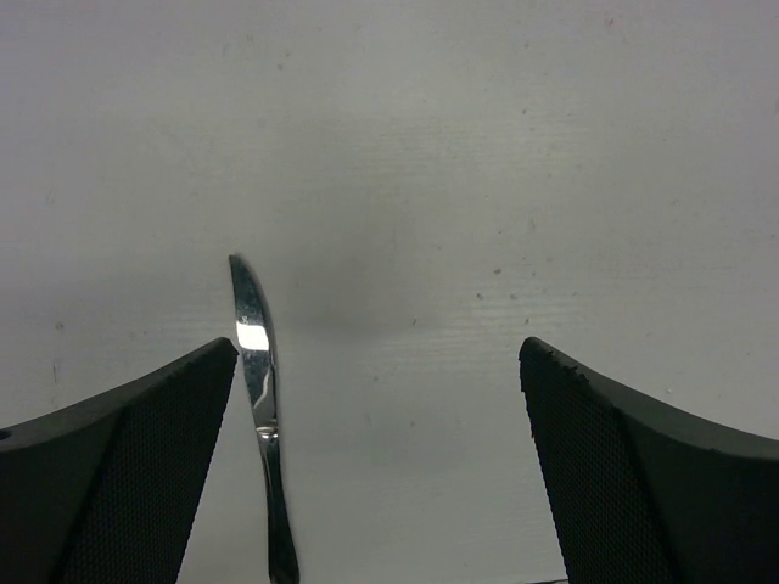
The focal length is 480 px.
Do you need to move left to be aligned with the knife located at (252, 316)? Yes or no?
yes
